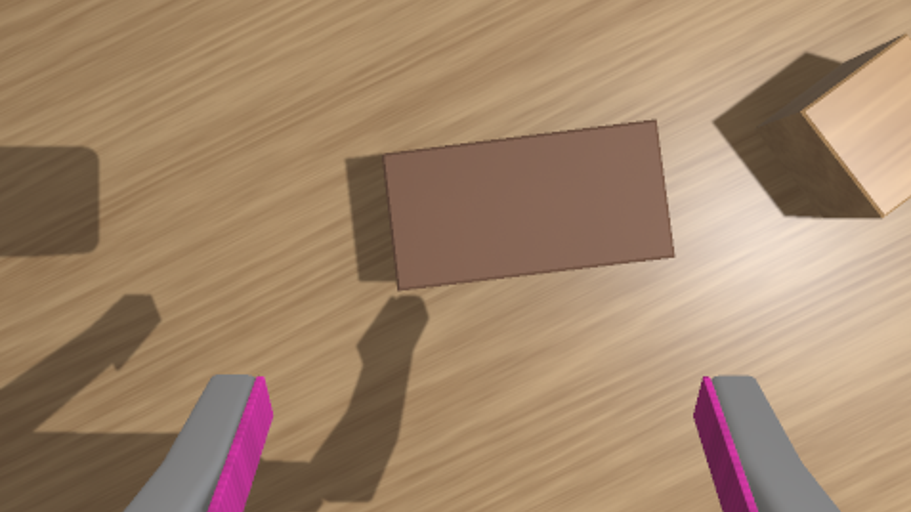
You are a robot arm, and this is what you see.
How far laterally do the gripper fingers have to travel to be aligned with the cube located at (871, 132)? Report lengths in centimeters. right by 13.7 cm
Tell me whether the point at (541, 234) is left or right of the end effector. right
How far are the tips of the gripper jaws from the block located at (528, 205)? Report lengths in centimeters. 12.3 cm
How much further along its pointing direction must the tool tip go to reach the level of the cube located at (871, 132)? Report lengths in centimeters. 12.6 cm
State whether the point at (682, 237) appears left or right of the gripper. right
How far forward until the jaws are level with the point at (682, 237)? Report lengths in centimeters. 14.4 cm
